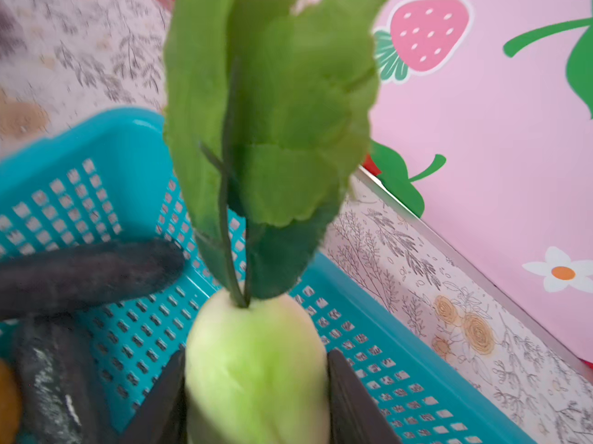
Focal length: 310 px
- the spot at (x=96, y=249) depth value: 192 mm
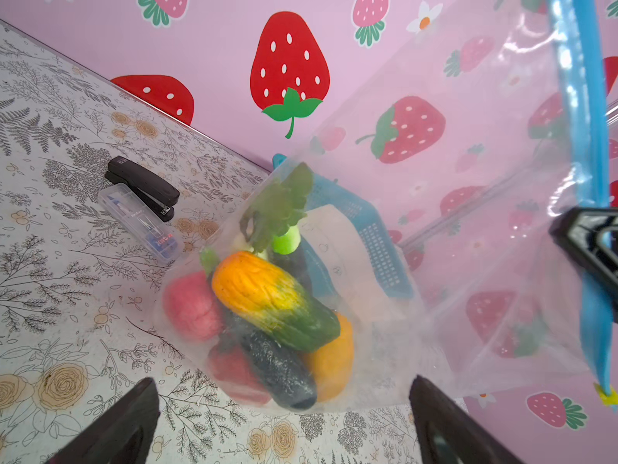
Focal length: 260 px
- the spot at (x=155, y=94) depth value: 529 mm
